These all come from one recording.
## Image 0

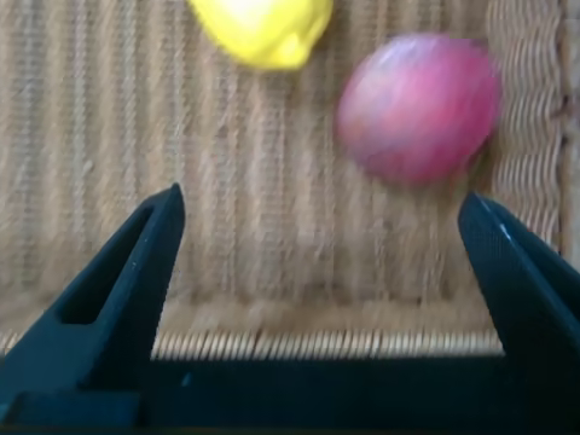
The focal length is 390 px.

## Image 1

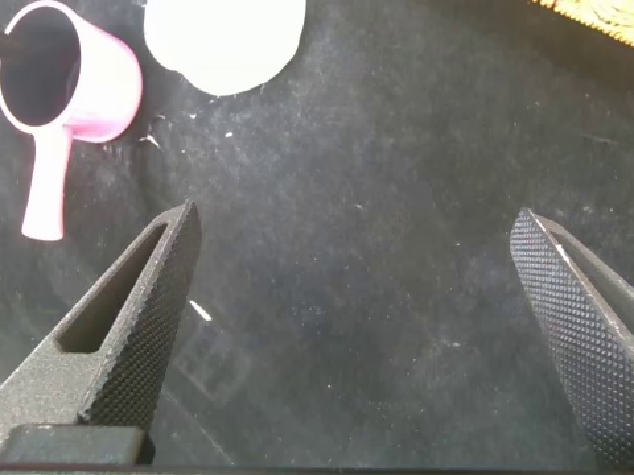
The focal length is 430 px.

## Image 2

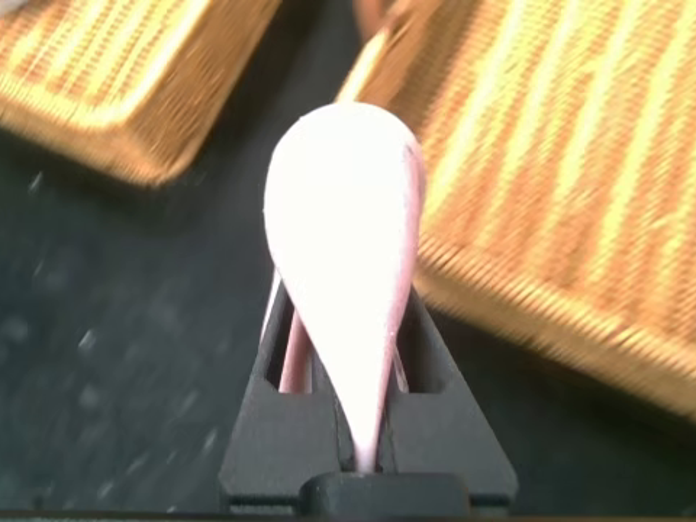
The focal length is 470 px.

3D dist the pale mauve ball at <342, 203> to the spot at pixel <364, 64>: 0.133 m
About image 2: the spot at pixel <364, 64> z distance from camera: 0.205 m
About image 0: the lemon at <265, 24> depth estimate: 0.170 m
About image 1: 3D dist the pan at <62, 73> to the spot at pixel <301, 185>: 0.231 m
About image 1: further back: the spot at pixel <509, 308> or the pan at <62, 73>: the pan at <62, 73>
